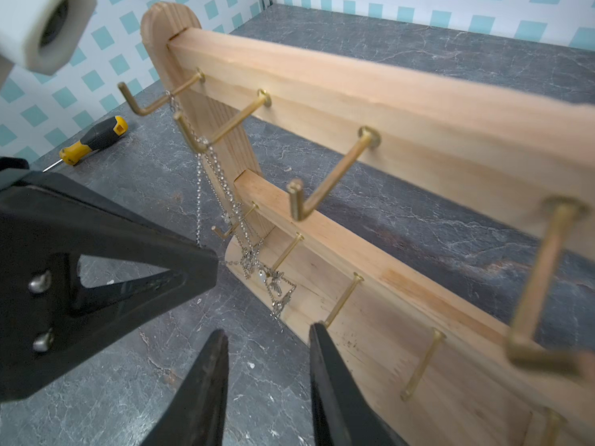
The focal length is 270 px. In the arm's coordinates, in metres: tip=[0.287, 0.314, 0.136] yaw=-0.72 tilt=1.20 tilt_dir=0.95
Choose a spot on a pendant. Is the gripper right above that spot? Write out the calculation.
Pendant: at (275, 286)
Where the gripper would land: (308, 402)
Gap right in the image ≈ -0.018 m
Gap up in the image ≈ 0.071 m
Image right, in the arm's axes = (cos(yaw), sin(yaw)) = (cos(-0.72), sin(-0.72)) = (0.752, -0.659)
Image up, in the arm's axes = (-sin(yaw), cos(yaw)) = (0.659, 0.752)
Move = gap right × image right + gap up × image up = -0.018 × (0.752, -0.659) + 0.071 × (0.659, 0.752) = (0.033, 0.065) m
New position = tip + move = (0.287, 0.314) + (0.033, 0.065) = (0.320, 0.379) m
Length of the move = √(0.033² + 0.065²) = 0.073 m
Lined up (within 0.02 m)? 0.073 ≥ 0.02, so no
